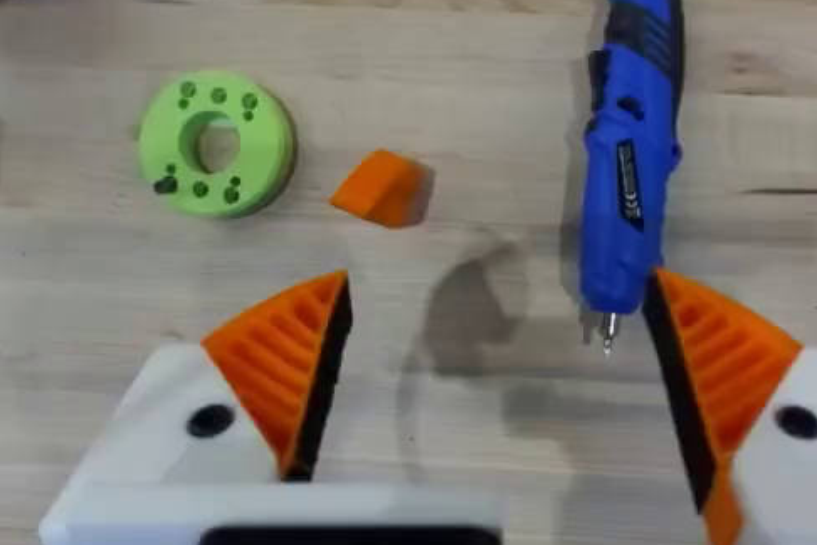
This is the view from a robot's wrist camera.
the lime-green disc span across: 9.3 centimetres.
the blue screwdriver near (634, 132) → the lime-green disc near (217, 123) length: 25.5 centimetres.
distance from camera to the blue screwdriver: 33.7 centimetres.
